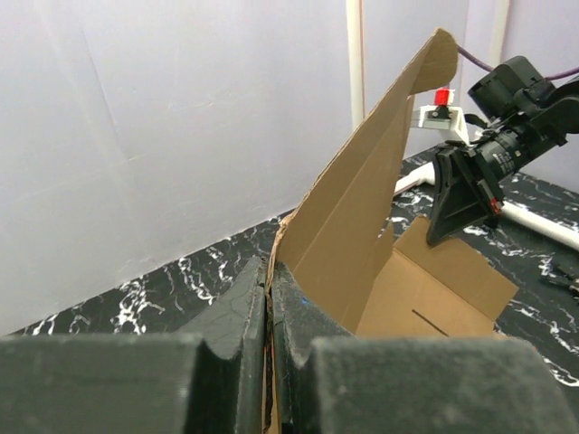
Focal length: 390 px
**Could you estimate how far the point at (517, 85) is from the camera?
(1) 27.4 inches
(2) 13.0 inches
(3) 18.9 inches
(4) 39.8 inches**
3

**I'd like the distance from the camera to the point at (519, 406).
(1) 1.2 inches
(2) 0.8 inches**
1

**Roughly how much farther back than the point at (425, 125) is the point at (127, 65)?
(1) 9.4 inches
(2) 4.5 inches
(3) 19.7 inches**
2

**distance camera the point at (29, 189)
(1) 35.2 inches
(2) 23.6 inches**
2

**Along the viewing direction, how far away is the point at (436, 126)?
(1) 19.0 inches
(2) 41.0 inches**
1

